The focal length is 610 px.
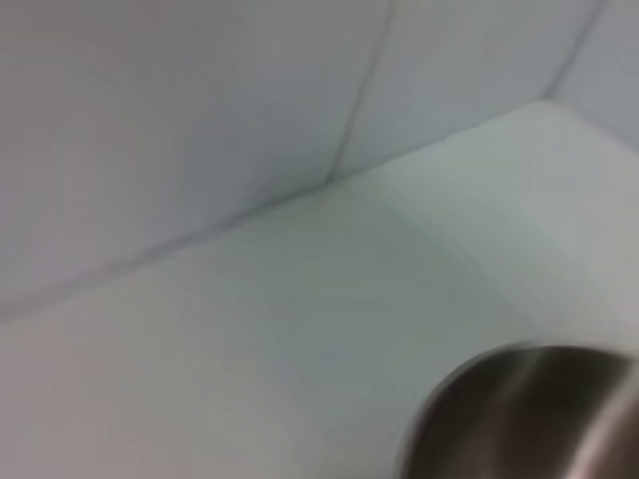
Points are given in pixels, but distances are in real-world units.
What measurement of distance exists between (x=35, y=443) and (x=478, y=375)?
19.6 centimetres

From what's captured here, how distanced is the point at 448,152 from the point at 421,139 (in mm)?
27

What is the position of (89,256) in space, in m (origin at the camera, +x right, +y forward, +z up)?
(-0.129, 0.353, -0.009)

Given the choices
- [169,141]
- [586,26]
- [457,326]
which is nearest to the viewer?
[169,141]

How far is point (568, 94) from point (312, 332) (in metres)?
0.540

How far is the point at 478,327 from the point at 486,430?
123 millimetres

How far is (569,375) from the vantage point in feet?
0.938

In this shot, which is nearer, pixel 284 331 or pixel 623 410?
pixel 623 410

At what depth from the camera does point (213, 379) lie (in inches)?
12.58

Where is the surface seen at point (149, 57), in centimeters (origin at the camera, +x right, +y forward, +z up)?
(-7.8, 29.2, 8.8)

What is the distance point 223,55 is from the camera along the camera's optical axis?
1.062 feet

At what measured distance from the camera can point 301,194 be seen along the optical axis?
454 mm

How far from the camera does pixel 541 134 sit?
63.7cm

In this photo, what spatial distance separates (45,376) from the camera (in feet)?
0.973

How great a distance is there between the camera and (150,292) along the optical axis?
35.0 cm

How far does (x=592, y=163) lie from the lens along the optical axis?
0.619 meters

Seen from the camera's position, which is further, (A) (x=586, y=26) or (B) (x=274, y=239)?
(A) (x=586, y=26)

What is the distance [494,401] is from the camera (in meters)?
0.278

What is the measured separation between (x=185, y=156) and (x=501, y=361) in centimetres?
20.7

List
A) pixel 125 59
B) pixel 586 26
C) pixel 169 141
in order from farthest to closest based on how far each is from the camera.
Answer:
pixel 586 26 → pixel 169 141 → pixel 125 59

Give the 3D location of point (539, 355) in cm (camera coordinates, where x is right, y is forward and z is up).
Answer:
(10.1, 27.4, -5.1)

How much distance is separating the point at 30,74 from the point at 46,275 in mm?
125

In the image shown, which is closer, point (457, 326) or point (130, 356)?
point (130, 356)
